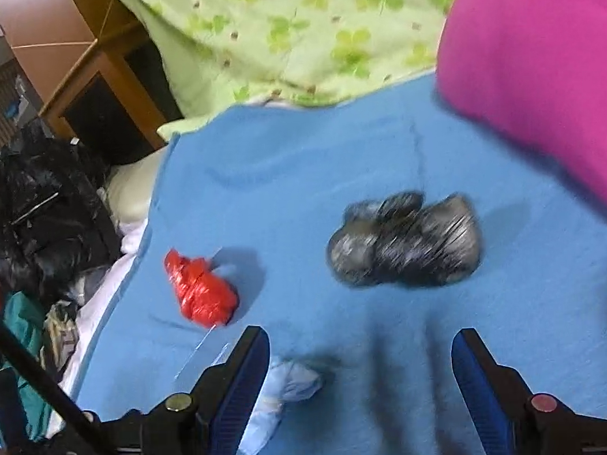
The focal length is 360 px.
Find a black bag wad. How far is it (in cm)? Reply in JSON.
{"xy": [407, 241], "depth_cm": 23.4}
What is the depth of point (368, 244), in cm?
24.6
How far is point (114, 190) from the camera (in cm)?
75.8
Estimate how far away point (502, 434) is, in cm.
7.0
